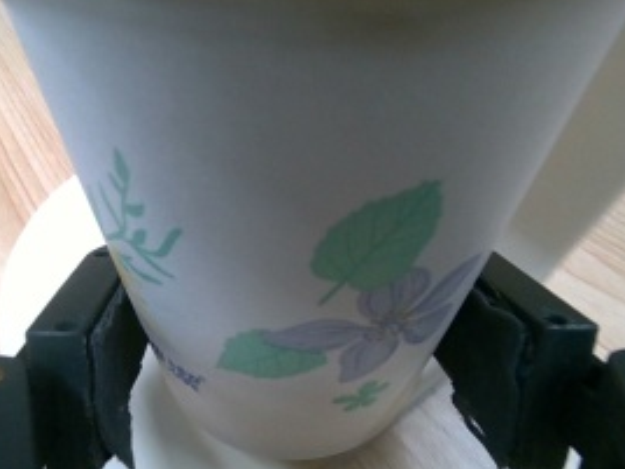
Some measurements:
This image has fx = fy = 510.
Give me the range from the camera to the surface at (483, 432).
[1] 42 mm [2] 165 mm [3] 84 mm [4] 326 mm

[3] 84 mm

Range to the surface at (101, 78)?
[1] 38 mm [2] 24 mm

[1] 38 mm

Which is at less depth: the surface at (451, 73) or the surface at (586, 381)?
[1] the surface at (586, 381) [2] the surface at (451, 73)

[2] the surface at (451, 73)

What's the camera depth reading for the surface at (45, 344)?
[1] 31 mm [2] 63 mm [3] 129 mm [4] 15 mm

[2] 63 mm

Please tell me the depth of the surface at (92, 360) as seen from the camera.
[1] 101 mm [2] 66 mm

[2] 66 mm

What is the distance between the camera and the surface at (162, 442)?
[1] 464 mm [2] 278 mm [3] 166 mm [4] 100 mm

[4] 100 mm

